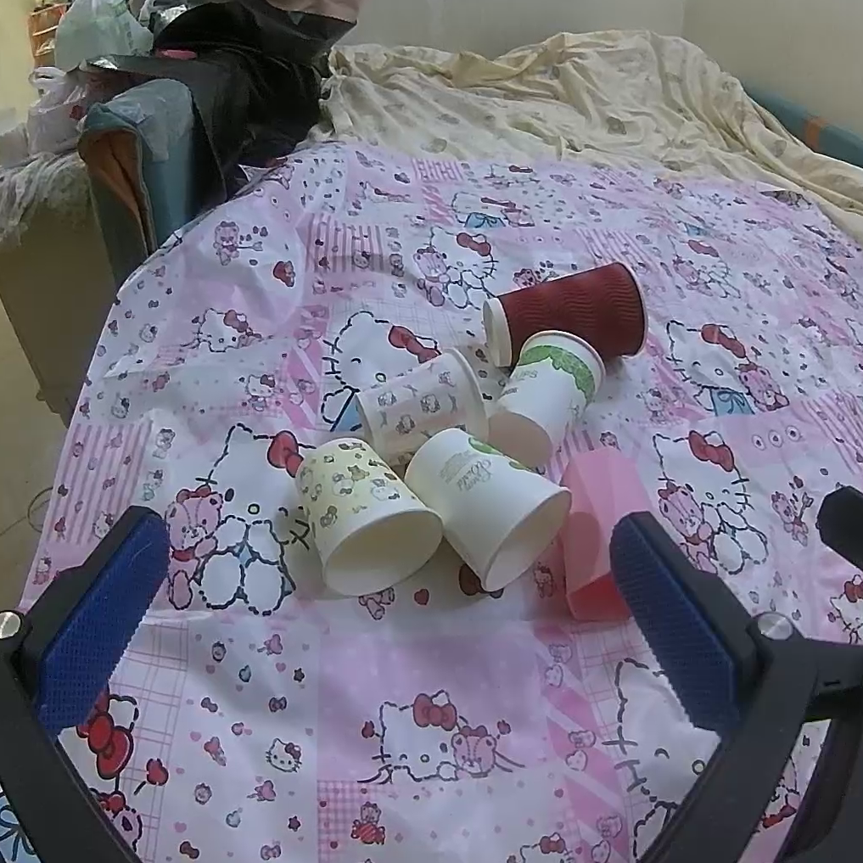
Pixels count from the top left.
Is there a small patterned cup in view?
yes

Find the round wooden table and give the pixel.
round wooden table not visible

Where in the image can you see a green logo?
<490, 507>

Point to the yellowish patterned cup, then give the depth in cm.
<363, 523>, 24.8 centimeters

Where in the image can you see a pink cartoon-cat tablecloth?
<428, 735>

